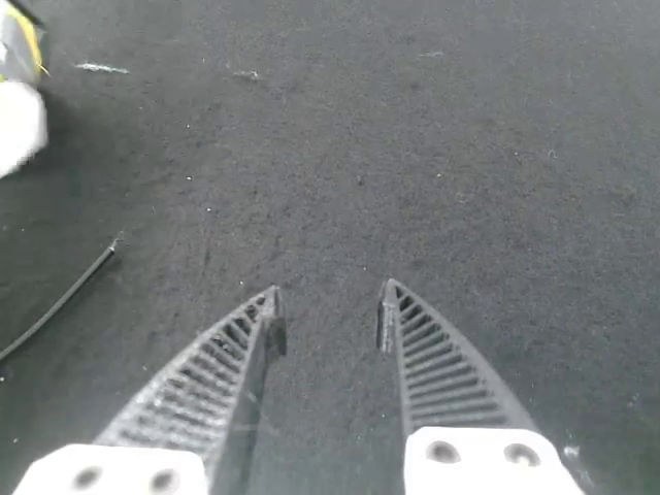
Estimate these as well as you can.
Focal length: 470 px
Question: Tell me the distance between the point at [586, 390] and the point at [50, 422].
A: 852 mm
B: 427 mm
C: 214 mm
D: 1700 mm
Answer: C

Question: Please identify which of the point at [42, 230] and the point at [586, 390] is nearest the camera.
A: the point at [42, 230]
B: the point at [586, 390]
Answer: B

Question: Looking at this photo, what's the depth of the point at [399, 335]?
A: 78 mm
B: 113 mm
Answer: B

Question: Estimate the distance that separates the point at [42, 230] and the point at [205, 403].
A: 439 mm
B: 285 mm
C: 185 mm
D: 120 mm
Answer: C

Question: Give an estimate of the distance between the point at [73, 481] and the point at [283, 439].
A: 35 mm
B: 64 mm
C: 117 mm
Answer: C

